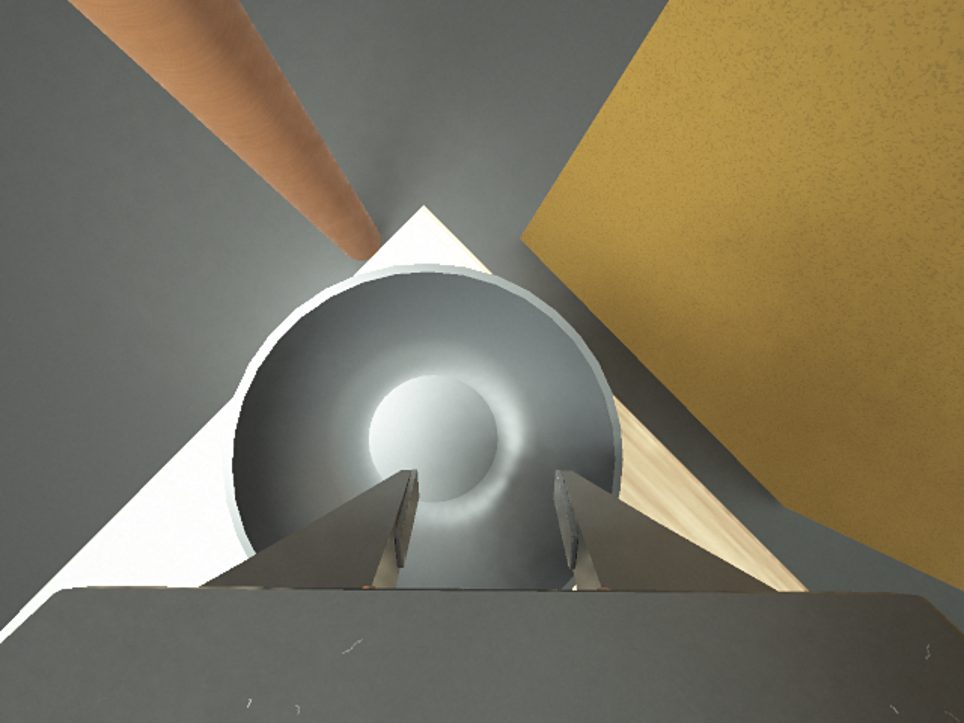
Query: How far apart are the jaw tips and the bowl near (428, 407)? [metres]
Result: 0.08 meters
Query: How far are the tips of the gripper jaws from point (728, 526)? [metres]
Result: 0.15 meters
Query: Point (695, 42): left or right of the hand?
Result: Right
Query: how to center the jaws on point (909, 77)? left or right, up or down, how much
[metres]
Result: 0.24 meters right and 0.13 meters up
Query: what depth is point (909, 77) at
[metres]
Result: 0.24 meters
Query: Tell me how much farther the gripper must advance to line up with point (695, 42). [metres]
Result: 0.30 meters
